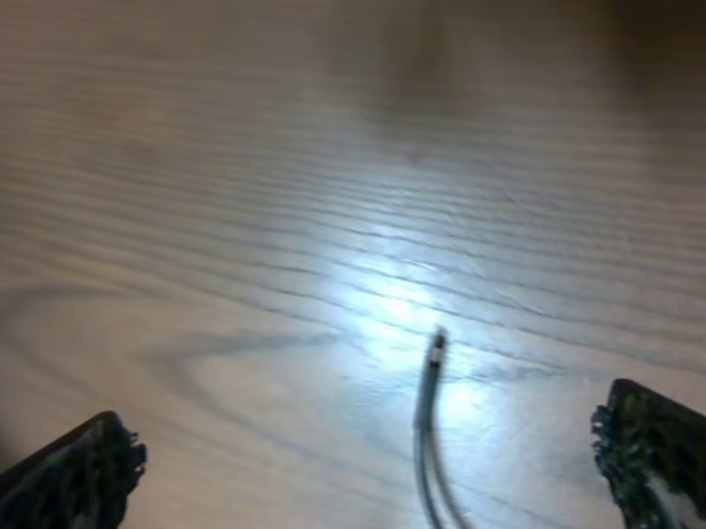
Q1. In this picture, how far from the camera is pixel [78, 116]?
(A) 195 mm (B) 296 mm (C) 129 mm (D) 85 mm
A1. A

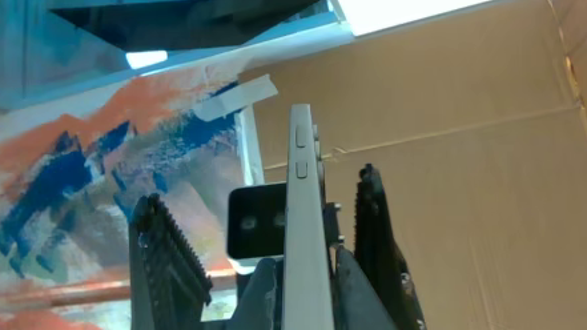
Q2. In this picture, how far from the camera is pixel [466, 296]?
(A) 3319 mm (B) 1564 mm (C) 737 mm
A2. C

